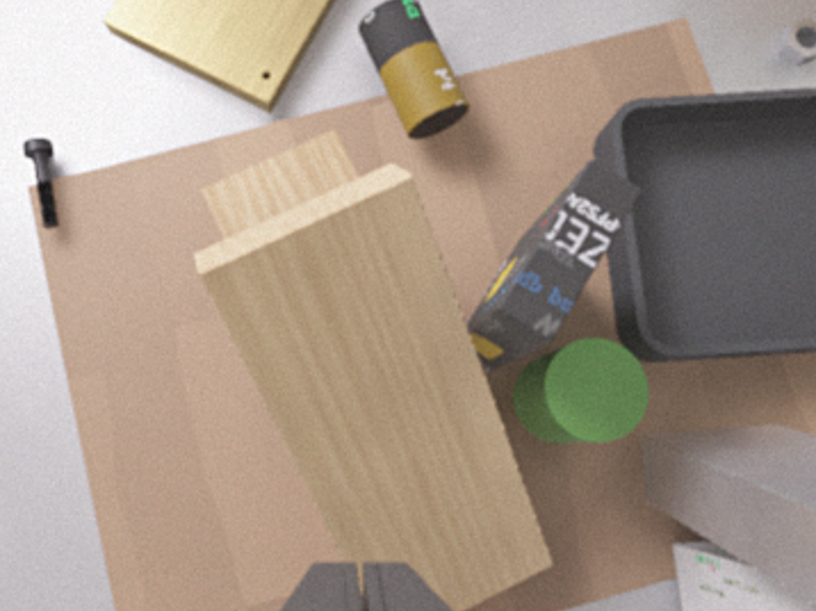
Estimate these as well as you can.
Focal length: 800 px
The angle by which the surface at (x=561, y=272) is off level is 0 degrees.
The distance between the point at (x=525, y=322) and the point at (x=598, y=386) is 7 centimeters.
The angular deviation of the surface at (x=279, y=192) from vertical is 90 degrees.
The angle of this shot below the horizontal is 79 degrees.
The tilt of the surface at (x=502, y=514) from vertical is 57 degrees.
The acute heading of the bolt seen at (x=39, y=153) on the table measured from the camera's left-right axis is 76 degrees.
